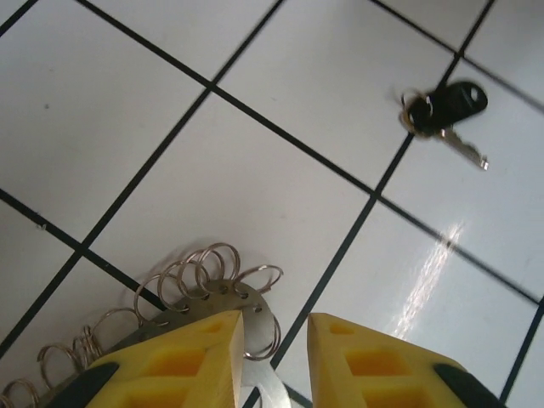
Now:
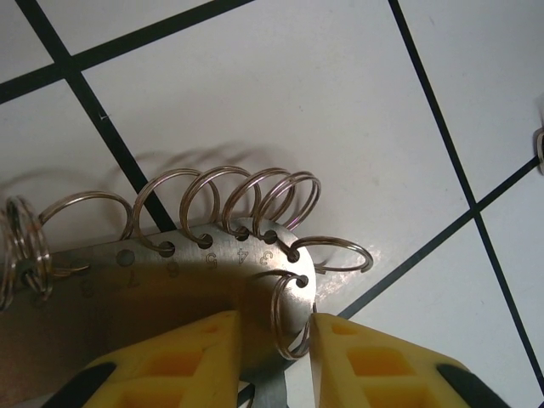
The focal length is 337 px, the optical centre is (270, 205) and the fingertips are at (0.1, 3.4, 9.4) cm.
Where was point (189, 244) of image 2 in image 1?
[174, 315]
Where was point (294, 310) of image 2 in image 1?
[256, 329]
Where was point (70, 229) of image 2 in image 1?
[111, 335]
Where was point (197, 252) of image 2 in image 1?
[180, 318]
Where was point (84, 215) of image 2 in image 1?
[115, 324]
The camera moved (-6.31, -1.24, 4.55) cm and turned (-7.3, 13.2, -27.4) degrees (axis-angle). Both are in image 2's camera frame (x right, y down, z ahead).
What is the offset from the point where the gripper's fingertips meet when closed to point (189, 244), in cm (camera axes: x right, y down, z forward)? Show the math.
Match in image 1: (174, 315)
Lens distortion: small
With the camera's turn undone = (174, 315) rotated by (7.3, -13.2, 27.4) degrees = (54, 200)
Parallax in x = 54 - 189 = -135 px
Pixels from centre = 54 - 270 = -216 px
Depth = (focal length * move right - pixels from centre * move ahead) / parallax = (337 * (-6.31) - (-216) * 4.55) / (-135) = (-2126.47 - (-982.8)) / (-135) = -1143.67 / (-135) = 8.5 cm
Right of the camera = (x - centre x) * depth / focal length = (189 - 270) * 8.5 / 337 = -2.0 cm
Down from the camera = (y - centre y) * depth / focal length = (244 - 205) * 8.5 / 337 = 1.0 cm
Offset = (right, down, depth) - fingertips = (-2.0, 1.0, 8.5) - (0.1, 3.4, 9.4) = (-2.1, -2.4, -0.9) cm
Is that point where the fingertips would close? no
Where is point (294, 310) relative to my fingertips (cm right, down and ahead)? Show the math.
Match in image 1: (256, 329)
Lens distortion: small
With the camera's turn undone = (256, 329) rotated by (7.3, -13.2, 27.4) degrees = (133, 250)
Parallax in x = 133 - 294 = -161 px
Pixels from centre = 133 - 270 = -137 px
Depth = (focal length * move right - pixels from centre * move ahead) / parallax = (337 * (-6.31) - (-137) * 4.55) / (-161) = (-2126.47 - (-623.35)) / (-161) = -1503.12 / (-161) = 9.3 cm
Right of the camera = (x - centre x) * depth / focal length = (294 - 270) * 9.3 / 337 = 0.7 cm
Down from the camera = (y - centre y) * depth / focal length = (310 - 205) * 9.3 / 337 = 2.9 cm
Offset = (right, down, depth) - fingertips = (0.7, 2.9, 9.3) - (0.1, 3.4, 9.4) = (0.6, -0.5, -0.1) cm
Is that point where the fingertips would close? yes
